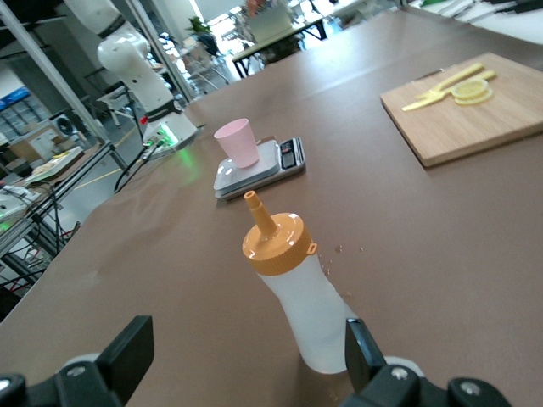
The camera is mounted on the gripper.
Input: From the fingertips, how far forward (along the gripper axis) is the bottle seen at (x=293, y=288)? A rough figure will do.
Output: 9 centimeters
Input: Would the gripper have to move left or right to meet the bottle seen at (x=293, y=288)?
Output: Right
